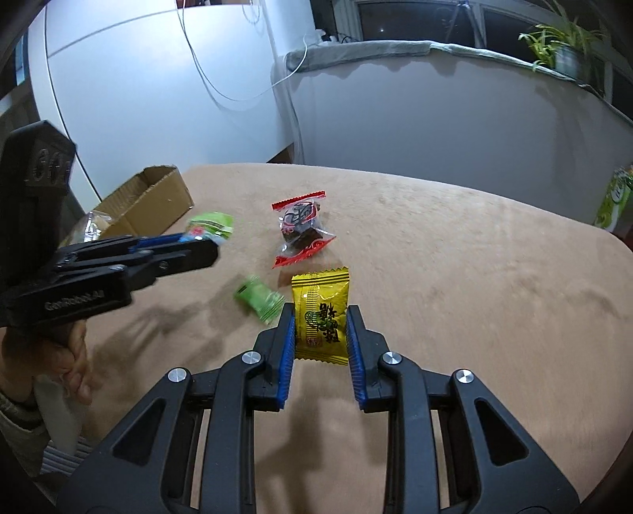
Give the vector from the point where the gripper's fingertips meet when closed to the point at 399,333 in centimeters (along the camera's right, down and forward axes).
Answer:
(5.3, 1.9, 2.0)

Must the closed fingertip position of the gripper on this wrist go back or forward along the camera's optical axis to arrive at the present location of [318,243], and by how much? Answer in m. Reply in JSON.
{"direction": "forward", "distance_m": 0.064}

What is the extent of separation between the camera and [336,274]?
11.8 cm

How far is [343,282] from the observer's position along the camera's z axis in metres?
0.116

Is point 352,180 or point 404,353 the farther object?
point 352,180

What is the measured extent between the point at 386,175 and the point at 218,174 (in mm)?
276

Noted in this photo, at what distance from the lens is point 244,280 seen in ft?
0.672

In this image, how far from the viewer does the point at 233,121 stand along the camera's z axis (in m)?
0.549

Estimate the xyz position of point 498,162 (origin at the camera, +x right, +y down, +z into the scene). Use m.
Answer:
(0.498, -0.242, 0.504)

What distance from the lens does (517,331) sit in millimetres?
124

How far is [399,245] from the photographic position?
0.670ft

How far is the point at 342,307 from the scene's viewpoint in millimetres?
112

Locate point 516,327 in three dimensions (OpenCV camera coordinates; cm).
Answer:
(14.4, 5.6, 12.7)

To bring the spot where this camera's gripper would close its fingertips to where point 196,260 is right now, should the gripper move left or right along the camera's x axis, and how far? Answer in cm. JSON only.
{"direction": "left", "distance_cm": 7.9}

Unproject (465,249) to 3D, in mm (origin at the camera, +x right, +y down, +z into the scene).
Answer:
(130, -1, 187)

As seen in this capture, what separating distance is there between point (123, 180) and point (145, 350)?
14.09 inches

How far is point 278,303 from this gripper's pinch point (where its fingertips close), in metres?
0.060

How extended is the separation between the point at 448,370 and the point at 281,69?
816mm

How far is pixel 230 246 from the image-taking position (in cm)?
24.1

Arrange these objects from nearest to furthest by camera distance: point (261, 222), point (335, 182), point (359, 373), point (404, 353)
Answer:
point (359, 373)
point (404, 353)
point (261, 222)
point (335, 182)

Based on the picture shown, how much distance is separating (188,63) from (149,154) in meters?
0.228

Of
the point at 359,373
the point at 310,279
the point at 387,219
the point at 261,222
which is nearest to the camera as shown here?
the point at 359,373

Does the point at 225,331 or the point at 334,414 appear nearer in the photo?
the point at 334,414

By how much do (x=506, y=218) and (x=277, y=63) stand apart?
74.3 cm

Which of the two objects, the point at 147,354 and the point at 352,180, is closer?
the point at 147,354

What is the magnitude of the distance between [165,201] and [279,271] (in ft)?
0.665

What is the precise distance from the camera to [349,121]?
654mm
